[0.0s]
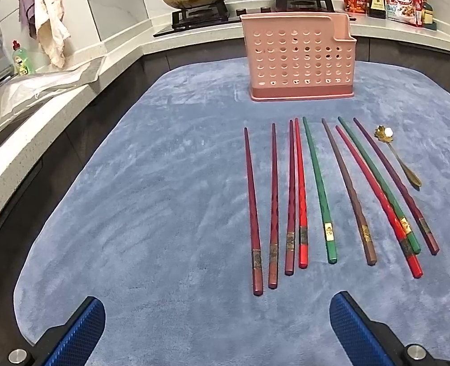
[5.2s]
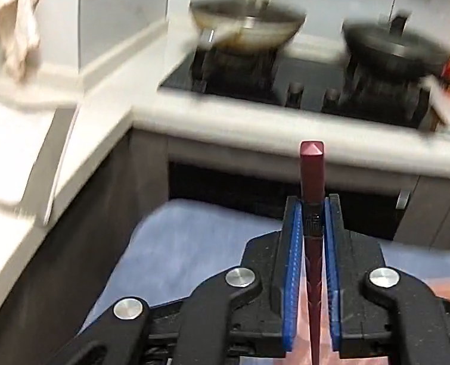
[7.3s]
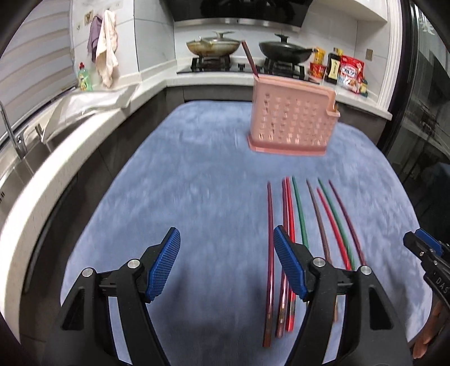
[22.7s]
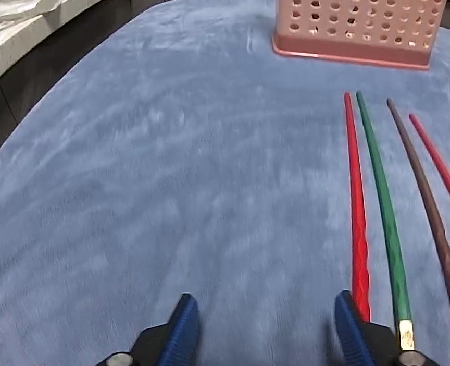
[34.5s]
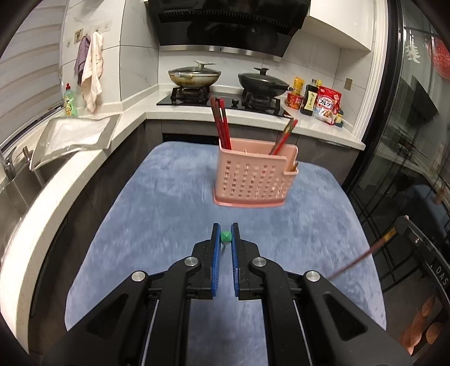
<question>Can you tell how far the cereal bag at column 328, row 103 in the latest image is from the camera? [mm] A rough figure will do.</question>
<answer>961 millimeters from the camera.</answer>
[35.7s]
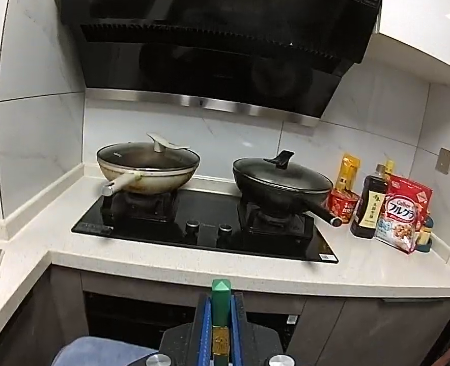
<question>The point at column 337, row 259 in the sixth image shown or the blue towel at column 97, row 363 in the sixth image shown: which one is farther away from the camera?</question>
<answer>I'd go with the point at column 337, row 259 in the sixth image shown.</answer>
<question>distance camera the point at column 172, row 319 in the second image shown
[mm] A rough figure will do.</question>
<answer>Somewhere near 79 millimeters.</answer>
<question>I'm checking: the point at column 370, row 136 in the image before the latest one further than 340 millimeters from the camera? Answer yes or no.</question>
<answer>yes</answer>
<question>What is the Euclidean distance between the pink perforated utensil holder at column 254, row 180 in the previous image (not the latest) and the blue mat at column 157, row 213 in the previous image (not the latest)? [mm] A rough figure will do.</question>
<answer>About 228 millimeters, straight-line.</answer>
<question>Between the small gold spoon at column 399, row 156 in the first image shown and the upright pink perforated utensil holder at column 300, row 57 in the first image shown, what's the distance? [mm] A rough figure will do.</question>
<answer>It comes to 214 millimeters.</answer>
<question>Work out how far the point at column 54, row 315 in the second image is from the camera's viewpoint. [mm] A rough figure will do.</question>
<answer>Somewhere near 592 millimeters.</answer>
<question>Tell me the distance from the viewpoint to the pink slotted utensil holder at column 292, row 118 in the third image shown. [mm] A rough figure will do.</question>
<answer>Looks like 292 millimeters.</answer>
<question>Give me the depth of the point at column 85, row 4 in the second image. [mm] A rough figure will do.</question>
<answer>The depth is 715 millimeters.</answer>
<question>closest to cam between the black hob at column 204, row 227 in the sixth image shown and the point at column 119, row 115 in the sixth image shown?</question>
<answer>I'd say the black hob at column 204, row 227 in the sixth image shown.</answer>
